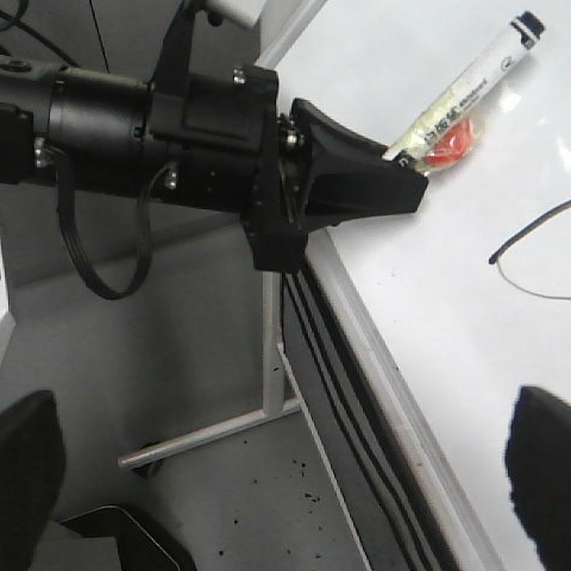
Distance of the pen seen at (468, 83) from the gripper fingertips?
approx. 23.1 cm
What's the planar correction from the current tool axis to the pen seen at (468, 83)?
right: 8.9 cm / up: 5.7 cm
